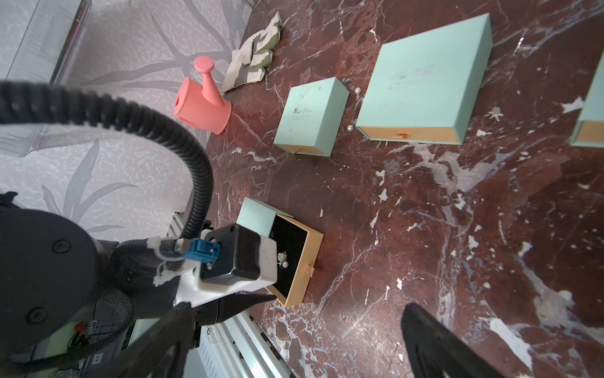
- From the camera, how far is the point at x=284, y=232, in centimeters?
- About 29.3 cm.
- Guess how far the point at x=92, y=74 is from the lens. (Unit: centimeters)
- The point at x=92, y=74 sits about 54.0 cm away.
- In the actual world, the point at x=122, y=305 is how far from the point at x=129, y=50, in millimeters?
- Best guess: 679 mm.
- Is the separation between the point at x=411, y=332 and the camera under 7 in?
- yes
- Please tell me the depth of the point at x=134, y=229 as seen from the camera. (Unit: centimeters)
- Depth: 66.6 cm.
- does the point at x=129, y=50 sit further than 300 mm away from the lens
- yes
